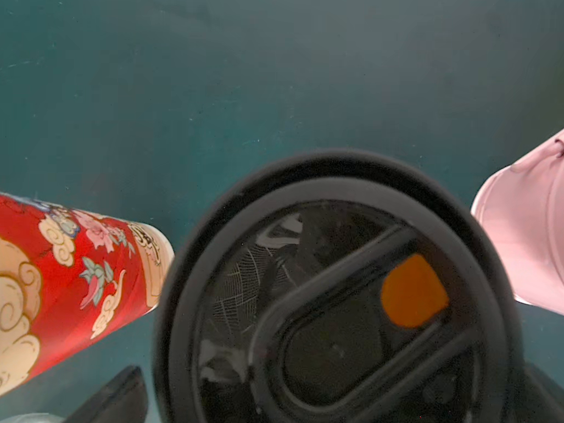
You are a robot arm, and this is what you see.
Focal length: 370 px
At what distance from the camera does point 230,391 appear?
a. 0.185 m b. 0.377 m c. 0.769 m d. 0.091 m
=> d
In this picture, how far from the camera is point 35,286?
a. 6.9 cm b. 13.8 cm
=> b
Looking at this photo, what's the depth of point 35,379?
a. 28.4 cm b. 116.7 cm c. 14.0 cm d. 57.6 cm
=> a
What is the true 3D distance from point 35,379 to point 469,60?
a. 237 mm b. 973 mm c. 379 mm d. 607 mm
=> c
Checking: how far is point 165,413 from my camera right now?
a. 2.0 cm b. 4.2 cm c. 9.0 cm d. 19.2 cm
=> c
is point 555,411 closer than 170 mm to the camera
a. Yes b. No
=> a
